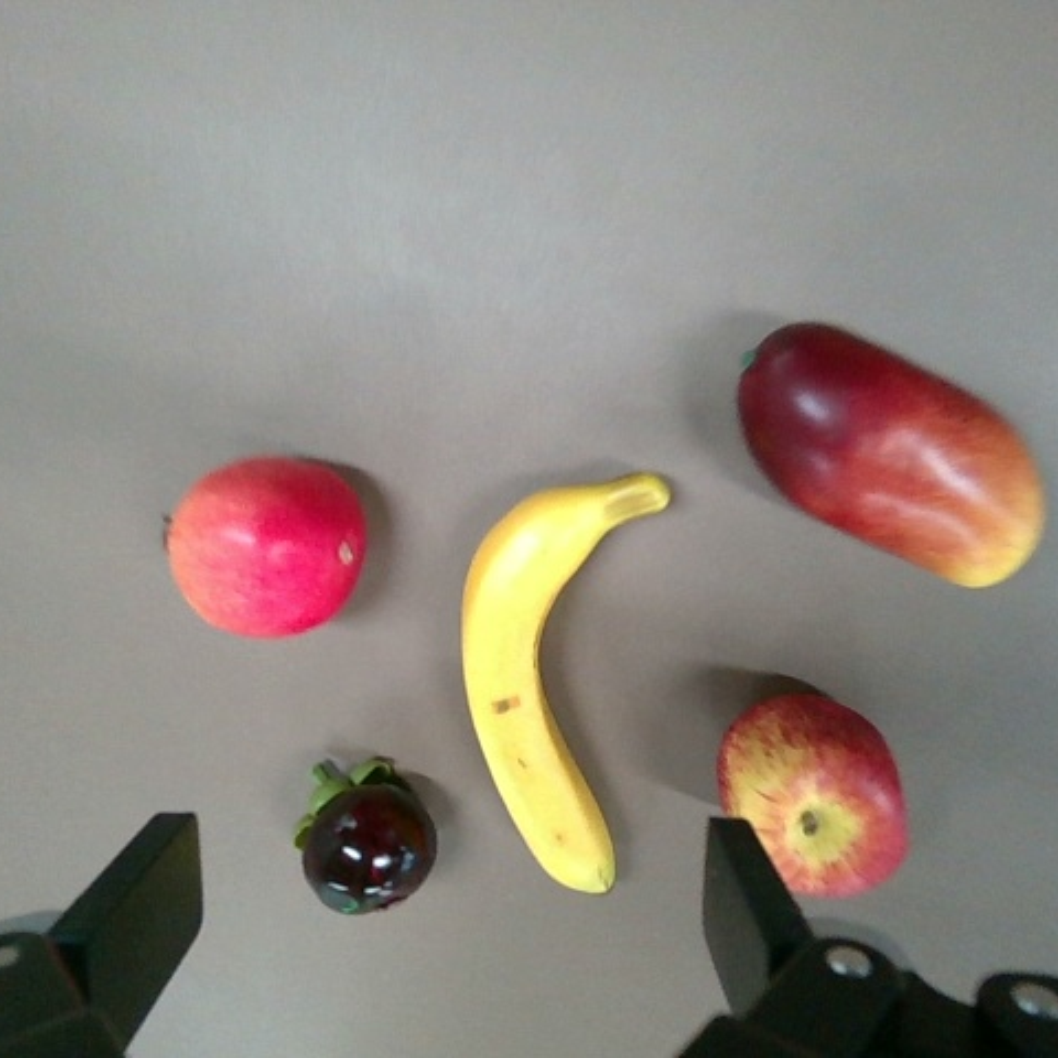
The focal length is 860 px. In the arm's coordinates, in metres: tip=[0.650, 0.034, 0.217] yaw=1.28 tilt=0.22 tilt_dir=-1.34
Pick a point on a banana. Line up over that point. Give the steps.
Banana: at (545, 538)
Where the gripper would land: (574, 584)
Error right in the image ≈ -0.007 m
Error up in the image ≈ 0.027 m
Image right, in the arm's axes = (cos(yaw), sin(yaw)) = (cos(1.28), sin(1.28)) = (0.287, 0.958)
Image up, in the arm's axes = (-sin(yaw), cos(yaw)) = (-0.958, 0.287)
Move = error right · image right + error up · image up = -0.007 · (0.287, 0.958) + 0.027 · (-0.958, 0.287) = (-0.028, 0.001) m
Goal = tip + move = (0.650, 0.034) + (-0.028, 0.001) = (0.622, 0.035) m
Length of the move = √((-0.028)² + 0.001²) = 0.028 m
Lined up to begin with (within 0.02 m)? 0.028 ≥ 0.02, so no
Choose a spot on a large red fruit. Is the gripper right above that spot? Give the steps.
Large red fruit: at (878, 446)
Where the gripper would land: (574, 584)
Error right in the image ≈ 0.108 m
Error up in the image ≈ 0.066 m
Image right, in the arm's axes = (cos(yaw), sin(yaw)) = (cos(1.28), sin(1.28)) = (0.287, 0.958)
Image up, in the arm's axes = (-sin(yaw), cos(yaw)) = (-0.958, 0.287)
Move = error right · image right + error up · image up = 0.108 · (0.287, 0.958) + 0.066 · (-0.958, 0.287) = (-0.032, 0.122) m
Goal = tip + move = (0.650, 0.034) + (-0.032, 0.122) = (0.618, 0.156) m
Length of the move = √((-0.032)² + 0.122²) = 0.126 m
Lined up (within 0.02 m)? 0.126 ≥ 0.02, so no
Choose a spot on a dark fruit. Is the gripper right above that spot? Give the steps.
Dark fruit: at (369, 832)
Where the gripper would land: (574, 584)
Error right in the image ≈ -0.086 m
Error up in the image ≈ -0.106 m
Image right, in the arm's axes = (cos(yaw), sin(yaw)) = (cos(1.28), sin(1.28)) = (0.287, 0.958)
Image up, in the arm's axes = (-sin(yaw), cos(yaw)) = (-0.958, 0.287)
Move = error right · image right + error up · image up = -0.086 · (0.287, 0.958) + (-0.106) · (-0.958, 0.287) = (0.077, -0.113) m
Goal = tip + move = (0.650, 0.034) + (0.077, -0.113) = (0.727, -0.079) m
Length of the move = √(0.077² + (-0.113)²) = 0.137 m
Lined up (within 0.02 m)? 0.137 ≥ 0.02, so no
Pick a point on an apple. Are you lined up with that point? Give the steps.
Apple: at (810, 772)
Where the gripper would land: (574, 584)
Error right in the image ≈ 0.092 m
Error up in the image ≈ -0.054 m
Image right, in the arm's axes = (cos(yaw), sin(yaw)) = (cos(1.28), sin(1.28)) = (0.287, 0.958)
Image up, in the arm's axes = (-sin(yaw), cos(yaw)) = (-0.958, 0.287)
Move = error right · image right + error up · image up = 0.092 · (0.287, 0.958) + (-0.054) · (-0.958, 0.287) = (0.078, 0.073) m
Goal = tip + move = (0.650, 0.034) + (0.078, 0.073) = (0.728, 0.107) m
Length of the move = √(0.078² + 0.073²) = 0.107 m
Lined up (within 0.02 m)? 0.107 ≥ 0.02, so no
